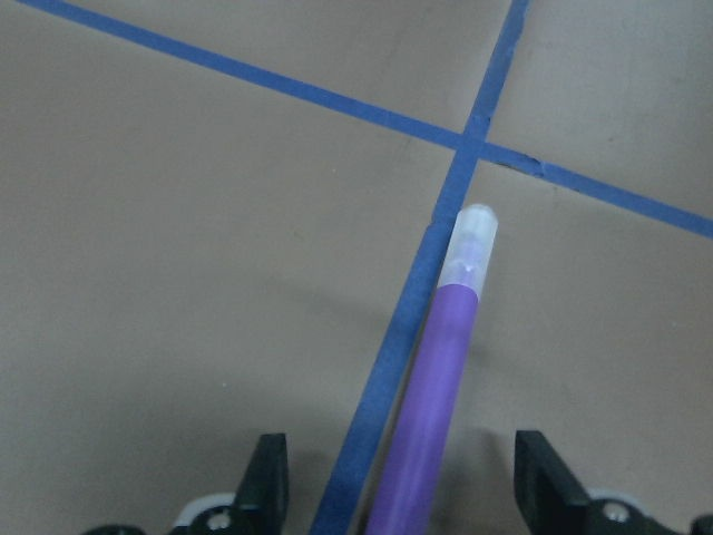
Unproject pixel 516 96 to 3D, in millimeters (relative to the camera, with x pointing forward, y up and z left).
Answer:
(247, 82, -74)

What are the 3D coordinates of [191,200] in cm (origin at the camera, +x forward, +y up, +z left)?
(20.2, 2.6, 6.7)

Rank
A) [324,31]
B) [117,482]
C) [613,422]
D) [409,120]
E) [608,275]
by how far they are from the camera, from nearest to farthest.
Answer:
[117,482]
[613,422]
[608,275]
[409,120]
[324,31]

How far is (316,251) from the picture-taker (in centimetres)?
19.5

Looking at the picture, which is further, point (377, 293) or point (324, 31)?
point (324, 31)

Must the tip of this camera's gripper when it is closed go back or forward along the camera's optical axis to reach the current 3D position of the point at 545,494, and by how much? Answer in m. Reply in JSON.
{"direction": "back", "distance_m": 0.033}

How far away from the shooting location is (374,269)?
0.195 meters

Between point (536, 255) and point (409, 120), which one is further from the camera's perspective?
point (409, 120)

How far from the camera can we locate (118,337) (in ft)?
0.578

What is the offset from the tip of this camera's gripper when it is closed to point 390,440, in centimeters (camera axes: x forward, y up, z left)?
(0.7, 0.2, 0.2)

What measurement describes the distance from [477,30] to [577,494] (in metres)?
0.232

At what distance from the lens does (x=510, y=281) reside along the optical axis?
0.199m

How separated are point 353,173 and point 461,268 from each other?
0.062 metres

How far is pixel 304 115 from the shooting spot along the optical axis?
0.751 feet

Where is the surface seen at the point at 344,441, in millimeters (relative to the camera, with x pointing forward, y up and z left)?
(166, -57, 5)

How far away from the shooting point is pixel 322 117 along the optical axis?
0.229m

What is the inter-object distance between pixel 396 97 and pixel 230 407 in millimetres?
155

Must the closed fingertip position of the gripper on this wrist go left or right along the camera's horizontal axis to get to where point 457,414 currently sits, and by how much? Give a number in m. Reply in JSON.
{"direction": "right", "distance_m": 0.021}

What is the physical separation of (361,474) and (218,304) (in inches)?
2.98

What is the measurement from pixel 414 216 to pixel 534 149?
0.226ft

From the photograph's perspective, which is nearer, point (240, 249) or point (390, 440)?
point (390, 440)

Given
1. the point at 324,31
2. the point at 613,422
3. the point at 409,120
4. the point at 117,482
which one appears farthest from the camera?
the point at 324,31

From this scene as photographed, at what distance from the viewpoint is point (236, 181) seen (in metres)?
0.208

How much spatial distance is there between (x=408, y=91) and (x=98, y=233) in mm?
147

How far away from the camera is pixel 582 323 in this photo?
19.4 centimetres

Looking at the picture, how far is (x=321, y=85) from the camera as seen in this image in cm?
23.9

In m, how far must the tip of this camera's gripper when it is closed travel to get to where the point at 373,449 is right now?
0.009
